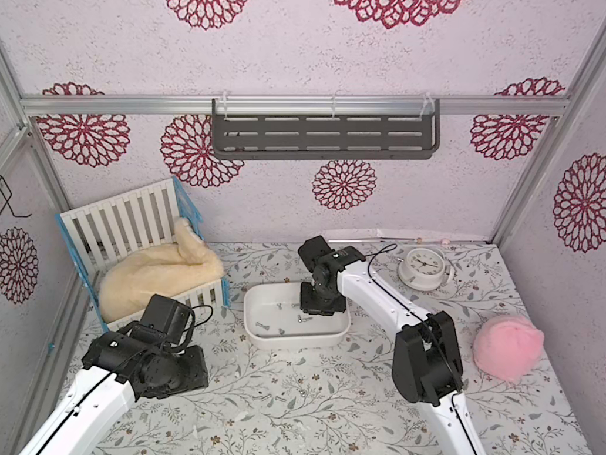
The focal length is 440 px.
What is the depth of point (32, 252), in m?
1.034
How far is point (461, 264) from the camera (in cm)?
119.8
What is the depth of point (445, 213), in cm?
122.8
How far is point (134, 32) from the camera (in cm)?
85.6
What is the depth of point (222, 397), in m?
0.950
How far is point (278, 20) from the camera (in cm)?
84.3
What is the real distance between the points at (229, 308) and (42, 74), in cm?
65.0
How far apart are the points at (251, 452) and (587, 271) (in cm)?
80.6
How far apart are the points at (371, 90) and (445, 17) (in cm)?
18.7
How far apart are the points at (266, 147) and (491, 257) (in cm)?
71.4
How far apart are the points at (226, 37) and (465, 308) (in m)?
0.832
